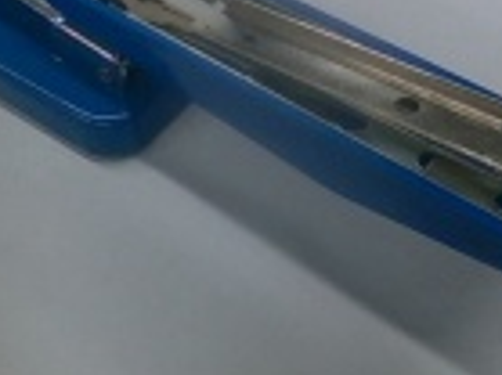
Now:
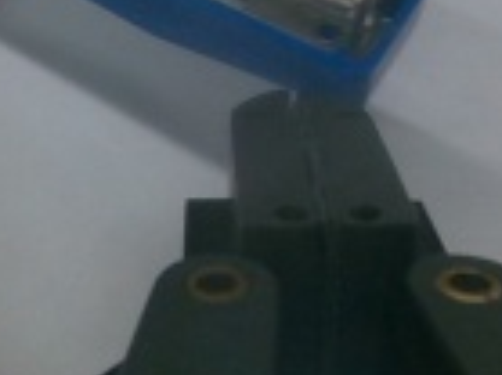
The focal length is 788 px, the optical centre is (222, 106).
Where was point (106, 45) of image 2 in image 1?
[272, 189]
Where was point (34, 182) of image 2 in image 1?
[205, 320]
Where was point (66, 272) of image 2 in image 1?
out of view
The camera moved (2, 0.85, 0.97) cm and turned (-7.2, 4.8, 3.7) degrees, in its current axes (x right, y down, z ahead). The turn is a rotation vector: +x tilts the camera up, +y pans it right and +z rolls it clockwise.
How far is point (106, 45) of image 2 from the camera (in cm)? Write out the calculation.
Match in image 1: (272, 189)
Lens distortion: small
Corrected for the turn = (272, 189) rotated by (7.2, -4.8, -3.7) degrees = (208, 88)
Shift in x = 208 − 106 = 102 px
Pixels from centre = 208 − 222 = -14 px
Depth = (focal length × move right − pixels from centre × move ahead) ÷ shift = (788 × 2 − (-14) × 0.97) ÷ 102 = (1576 − (-13.58)) ÷ 102 = 1589.58 ÷ 102 = 15.6 cm
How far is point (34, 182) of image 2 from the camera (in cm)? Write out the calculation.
Match in image 1: (205, 320)
Lens distortion: small
Corrected for the turn = (205, 320) rotated by (7.2, -4.8, -3.7) degrees = (150, 220)
Shift in x = 150 − 34 = 116 px
Pixels from centre = 150 − 222 = -72 px
Depth = (focal length × move right − pixels from centre × move ahead) ÷ shift = (788 × 2 − (-72) × 0.97) ÷ 116 = (1576 − (-69.84)) ÷ 116 = 1645.84 ÷ 116 = 14.2 cm
